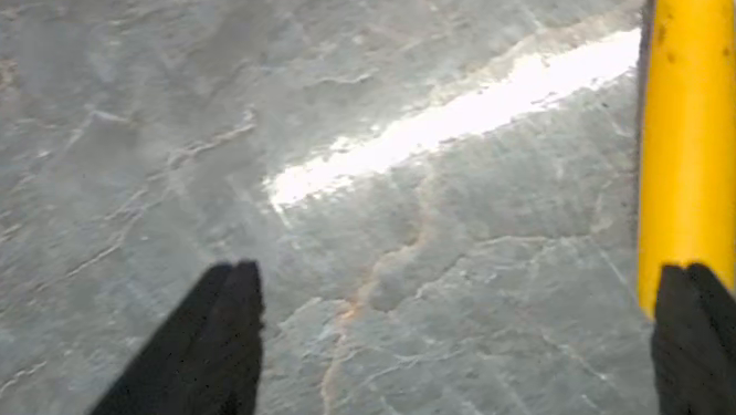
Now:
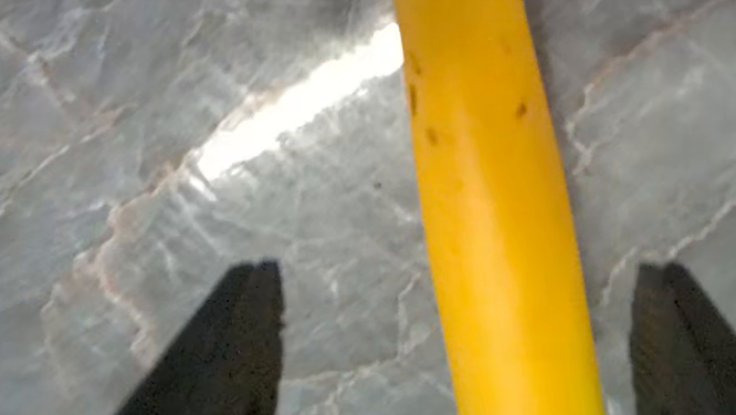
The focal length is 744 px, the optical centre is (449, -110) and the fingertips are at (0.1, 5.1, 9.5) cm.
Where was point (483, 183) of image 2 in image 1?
[698, 87]
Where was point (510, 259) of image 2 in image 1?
[704, 144]
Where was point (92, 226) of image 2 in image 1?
[419, 96]
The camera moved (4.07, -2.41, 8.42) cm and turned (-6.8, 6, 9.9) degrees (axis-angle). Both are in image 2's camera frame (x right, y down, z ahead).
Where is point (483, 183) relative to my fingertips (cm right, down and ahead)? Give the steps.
Match in image 1: (698, 87)
Lens distortion: small
Without the rotation = (698, 87) rotated by (6.8, -6, -9.9) degrees = (631, -46)
Disparity in y = -46 − 183 = -229 px
Pixels from centre = -46 − (-110) = 64 px
Depth = (focal length × move down − pixels from centre × move ahead) / disparity = (744 × (-2.41) − 64 × 8.42) / (-229) = (-1793.04 − 538.88) / (-229) = -2331.92 / (-229) = 10.2 cm
Right of the camera ≈ 0.5 cm
Down from the camera ≈ 3.7 cm
From the fingertips = (right, down, depth) − fingertips = (0.5, 3.7, 10.2) − (0.1, 5.1, 9.5) = (0.4, -1.4, 0.7) cm
If I closed now, would that point be between the fingertips? maybe
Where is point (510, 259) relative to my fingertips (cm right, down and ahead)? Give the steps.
Match in image 1: (704, 144)
Lens distortion: small
Without the rotation = (704, 144) rotated by (6.8, -6, -9.9) degrees = (644, 5)
Disparity in y = 5 − 259 = -254 px
Pixels from centre = 5 − (-110) = 115 px
Depth = (focal length × move down − pixels from centre × move ahead) / disparity = (744 × (-2.41) − 115 × 8.42) / (-254) = (-1793.04 − 968.3) / (-254) = -2761.34 / (-254) = 10.9 cm
Right of the camera ≈ 0.9 cm
Down from the camera ≈ 5.0 cm
From the fingertips = (right, down, depth) − fingertips = (0.9, 5.0, 10.9) − (0.1, 5.1, 9.5) = (0.8, -0.1, 1.4) cm
If I closed now, would that point be between the fingertips? maybe
